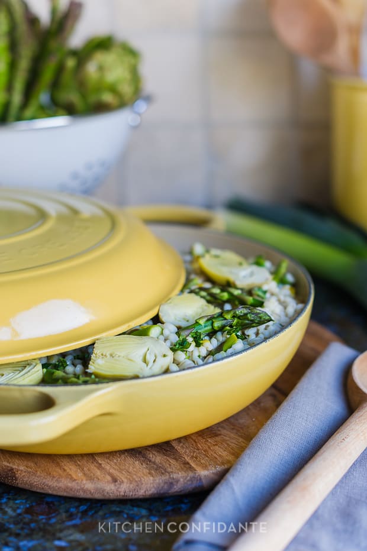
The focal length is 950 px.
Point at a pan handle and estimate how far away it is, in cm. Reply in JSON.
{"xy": [179, 215], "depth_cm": 92.0}
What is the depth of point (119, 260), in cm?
65.1
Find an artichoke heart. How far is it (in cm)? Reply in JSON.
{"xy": [129, 357], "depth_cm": 58.1}
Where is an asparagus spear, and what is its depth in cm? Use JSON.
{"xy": [221, 324], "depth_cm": 63.0}
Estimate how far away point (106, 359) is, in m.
0.581
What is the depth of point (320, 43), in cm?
93.7
